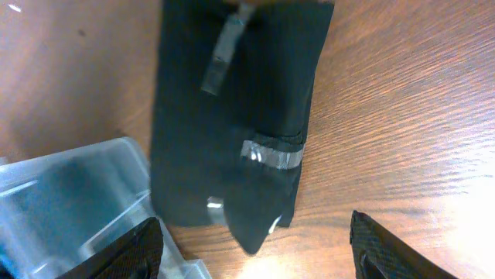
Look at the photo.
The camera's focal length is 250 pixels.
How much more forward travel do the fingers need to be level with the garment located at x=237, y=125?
Approx. 89 millimeters.

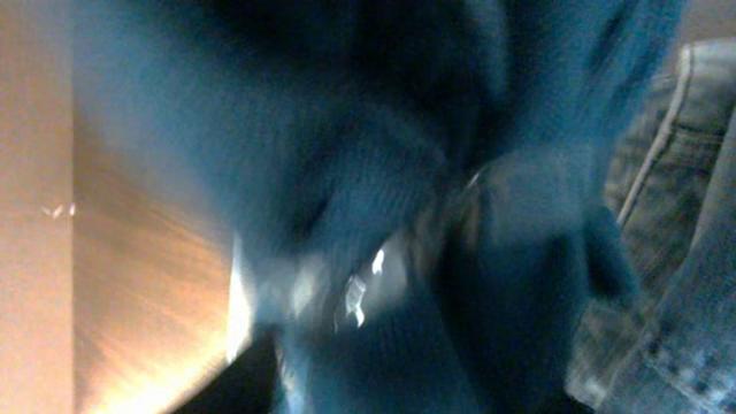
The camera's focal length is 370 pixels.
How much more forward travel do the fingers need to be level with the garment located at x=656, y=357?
Approx. 17 millimeters.

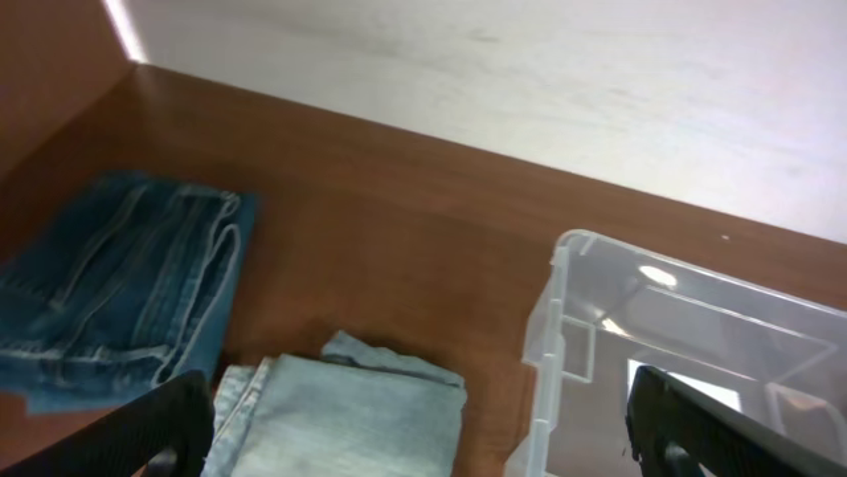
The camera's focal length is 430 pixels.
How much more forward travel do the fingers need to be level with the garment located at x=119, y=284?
Approx. 272 millimeters.

